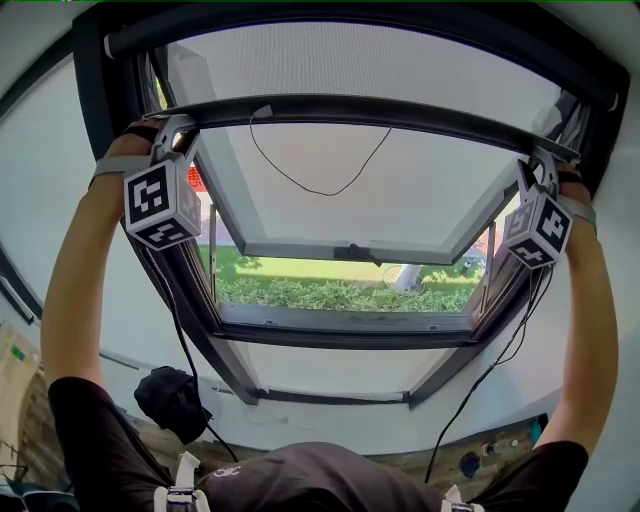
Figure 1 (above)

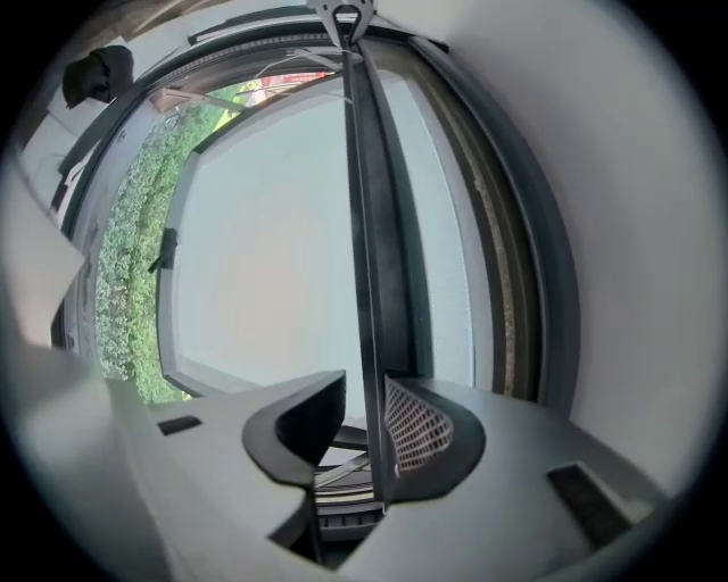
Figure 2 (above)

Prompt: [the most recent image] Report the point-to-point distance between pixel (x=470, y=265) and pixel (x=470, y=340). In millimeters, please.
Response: 109 millimeters

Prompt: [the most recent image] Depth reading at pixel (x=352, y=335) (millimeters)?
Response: 251 millimeters

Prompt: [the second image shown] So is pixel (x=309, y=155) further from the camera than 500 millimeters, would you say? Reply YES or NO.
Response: NO

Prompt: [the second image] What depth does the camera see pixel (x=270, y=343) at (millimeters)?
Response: 275 millimeters

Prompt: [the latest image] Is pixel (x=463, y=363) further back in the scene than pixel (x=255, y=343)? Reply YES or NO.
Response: NO

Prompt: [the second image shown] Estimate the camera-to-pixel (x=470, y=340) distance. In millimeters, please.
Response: 223 millimeters

